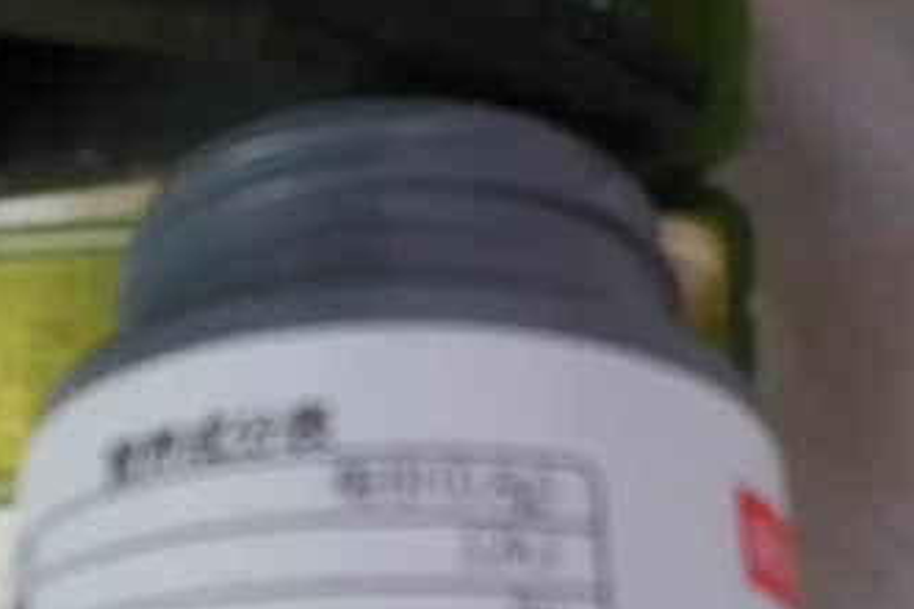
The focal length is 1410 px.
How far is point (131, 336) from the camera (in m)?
0.080
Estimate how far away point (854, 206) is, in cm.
13.5
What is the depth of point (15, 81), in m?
0.121
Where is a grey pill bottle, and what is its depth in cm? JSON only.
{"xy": [405, 532], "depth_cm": 6.7}
